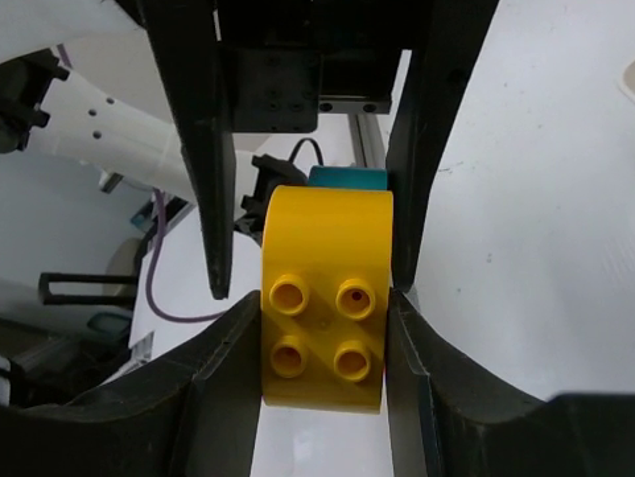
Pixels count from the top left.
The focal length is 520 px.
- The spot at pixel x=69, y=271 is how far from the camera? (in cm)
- Looks like 263.3 cm.
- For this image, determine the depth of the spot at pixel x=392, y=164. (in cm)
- Somewhere near 21.3 cm.
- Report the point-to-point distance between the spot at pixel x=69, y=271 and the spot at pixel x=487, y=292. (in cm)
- Around 259.1 cm.
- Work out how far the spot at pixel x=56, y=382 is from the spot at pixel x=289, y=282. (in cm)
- They're about 284.6 cm apart.
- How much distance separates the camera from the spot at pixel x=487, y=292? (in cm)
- Maybe 44.4 cm.
